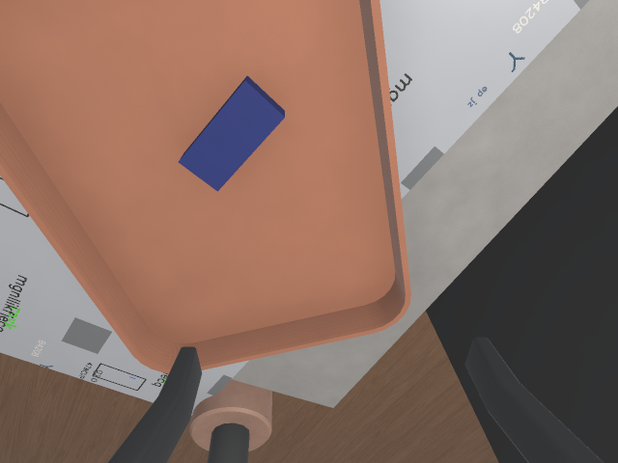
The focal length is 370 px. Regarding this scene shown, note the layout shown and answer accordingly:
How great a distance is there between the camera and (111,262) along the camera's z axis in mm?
301

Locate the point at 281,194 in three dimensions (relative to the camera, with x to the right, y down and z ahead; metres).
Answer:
(-0.021, -0.028, 0.279)

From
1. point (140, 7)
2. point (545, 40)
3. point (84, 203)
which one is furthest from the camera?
point (84, 203)

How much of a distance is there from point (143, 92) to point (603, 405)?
1.925 ft

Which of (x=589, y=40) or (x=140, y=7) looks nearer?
(x=140, y=7)

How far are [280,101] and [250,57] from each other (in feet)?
0.10

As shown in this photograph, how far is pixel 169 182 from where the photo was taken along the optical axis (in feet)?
0.88

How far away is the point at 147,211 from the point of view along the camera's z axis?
27.9 cm

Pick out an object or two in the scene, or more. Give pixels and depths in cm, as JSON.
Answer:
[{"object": "tray", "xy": [165, 228], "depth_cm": 28.7}, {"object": "block", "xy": [233, 134], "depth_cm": 23.5}]

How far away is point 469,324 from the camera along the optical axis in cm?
67.1

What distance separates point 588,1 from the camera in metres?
0.23

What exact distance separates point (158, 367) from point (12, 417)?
1881mm

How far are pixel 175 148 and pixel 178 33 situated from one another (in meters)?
0.07

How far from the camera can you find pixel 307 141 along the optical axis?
0.26 meters

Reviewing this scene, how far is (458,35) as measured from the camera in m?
0.23

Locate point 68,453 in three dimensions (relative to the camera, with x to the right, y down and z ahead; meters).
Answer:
(-1.170, 1.081, 1.798)

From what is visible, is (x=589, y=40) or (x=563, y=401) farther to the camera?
(x=563, y=401)

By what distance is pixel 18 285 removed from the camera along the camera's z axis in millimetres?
310
